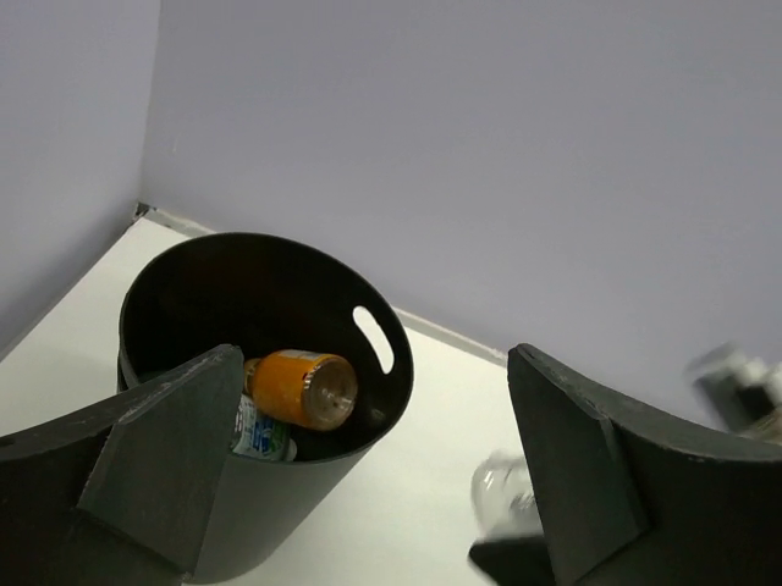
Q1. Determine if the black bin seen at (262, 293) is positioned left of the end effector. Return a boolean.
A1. True

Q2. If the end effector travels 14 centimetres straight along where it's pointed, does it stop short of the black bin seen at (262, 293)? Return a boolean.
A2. True

